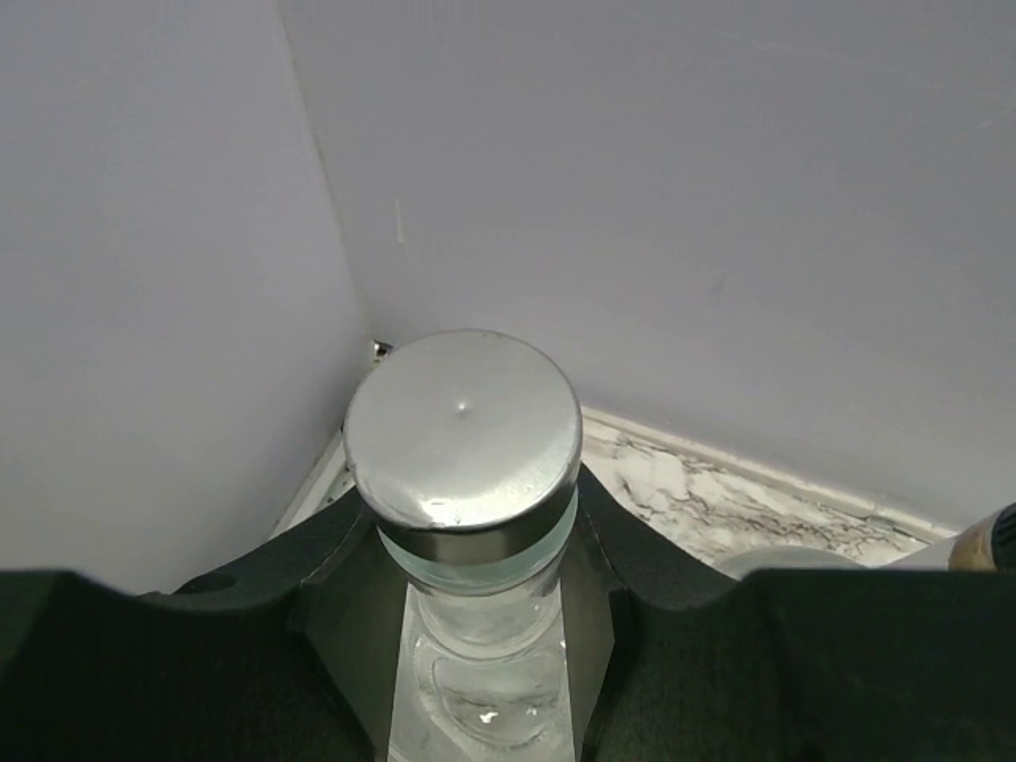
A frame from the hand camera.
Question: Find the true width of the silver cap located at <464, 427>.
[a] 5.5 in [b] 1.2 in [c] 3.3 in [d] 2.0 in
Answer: b

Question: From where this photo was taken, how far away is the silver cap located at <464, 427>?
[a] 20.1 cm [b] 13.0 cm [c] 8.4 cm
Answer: c

